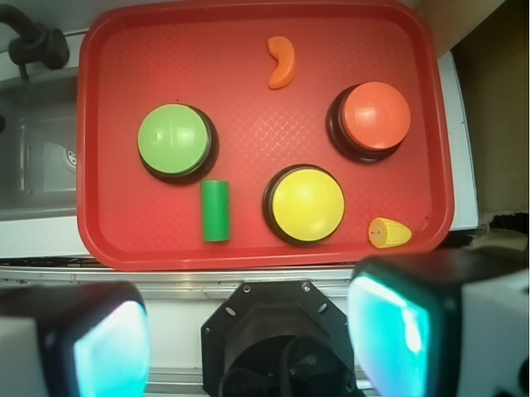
**Length of the straight line joining the red tray seen at 115,108 and the pale green button seen at 174,142?**
9.4cm

**Length of the straight line joining the green cylinder seen at 216,210 and the small glossy orange crescent seen at 281,61?**
18.2cm

**Length of the straight line joining the yellow button seen at 305,205 and the orange button seen at 373,118?**
11.4cm

**I'm about to grab the green cylinder. How wide is it?**
2.8cm

**i need the depth for the yellow button seen at 305,205**
27.3cm

**Test: the yellow button seen at 305,205 width greater than 3.6cm?**
yes

